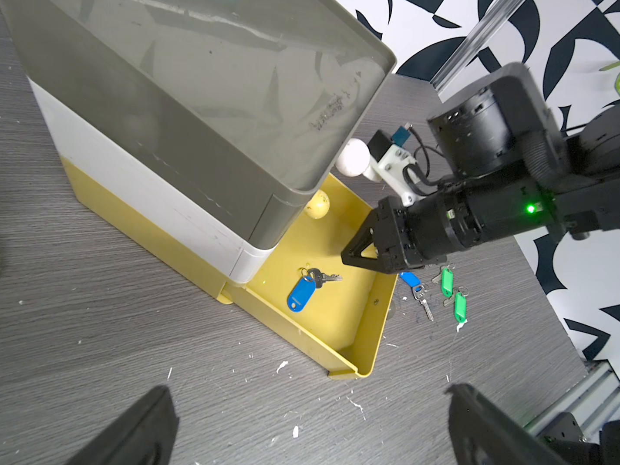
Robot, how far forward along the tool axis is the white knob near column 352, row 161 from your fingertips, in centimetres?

17.0 centimetres more.

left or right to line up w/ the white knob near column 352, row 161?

That's right.

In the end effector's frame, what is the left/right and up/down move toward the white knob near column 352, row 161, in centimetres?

Move the gripper 3.6 centimetres to the right and 3.4 centimetres up.

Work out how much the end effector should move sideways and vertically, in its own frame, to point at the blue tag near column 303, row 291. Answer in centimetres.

The sideways and vertical offset from the gripper's axis to the blue tag near column 303, row 291 is 0.5 centimetres to the left and 13.5 centimetres down.

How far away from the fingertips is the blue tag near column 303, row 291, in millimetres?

I estimate 273 millimetres.

